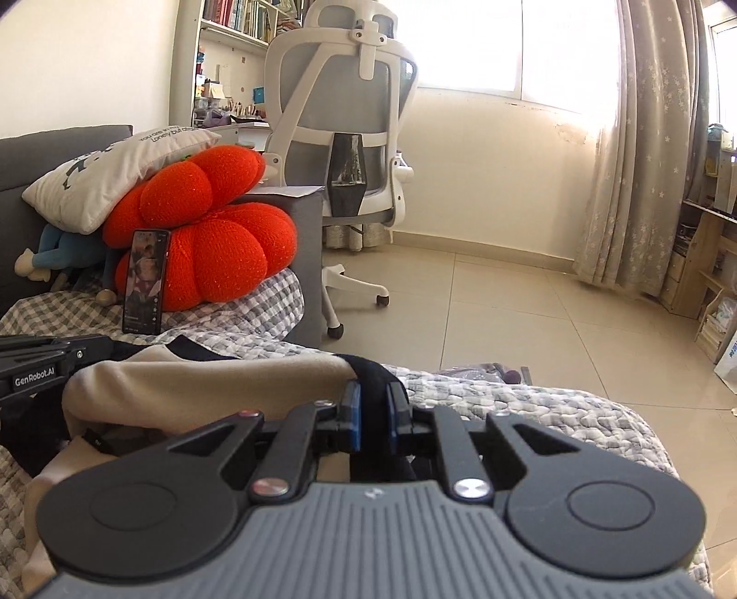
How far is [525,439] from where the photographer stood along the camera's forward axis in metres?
0.075

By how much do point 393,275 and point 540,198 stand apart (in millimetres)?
1092

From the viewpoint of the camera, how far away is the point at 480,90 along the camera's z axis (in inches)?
67.68

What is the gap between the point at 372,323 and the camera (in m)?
1.296

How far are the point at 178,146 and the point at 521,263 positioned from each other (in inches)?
78.90

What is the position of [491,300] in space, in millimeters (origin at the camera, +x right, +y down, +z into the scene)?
(566, -22, 1550)

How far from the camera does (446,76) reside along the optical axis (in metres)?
1.738

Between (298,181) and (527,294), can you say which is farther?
(527,294)

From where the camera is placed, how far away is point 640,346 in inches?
48.00

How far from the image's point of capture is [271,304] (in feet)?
2.086

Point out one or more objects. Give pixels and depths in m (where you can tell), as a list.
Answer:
- blue plush toy [68, 250]
- white pillow [115, 170]: 0.448 m
- beige garment [221, 383]: 0.161 m

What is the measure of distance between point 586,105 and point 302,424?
2359 mm

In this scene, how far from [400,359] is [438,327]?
0.893 ft

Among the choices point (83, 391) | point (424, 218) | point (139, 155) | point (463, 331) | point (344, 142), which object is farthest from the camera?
point (424, 218)

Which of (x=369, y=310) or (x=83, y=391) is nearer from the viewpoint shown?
(x=83, y=391)

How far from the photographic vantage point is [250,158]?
0.550m

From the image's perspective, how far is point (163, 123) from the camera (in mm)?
1076

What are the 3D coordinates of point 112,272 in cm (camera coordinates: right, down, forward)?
(-53.4, -6.8, 55.5)
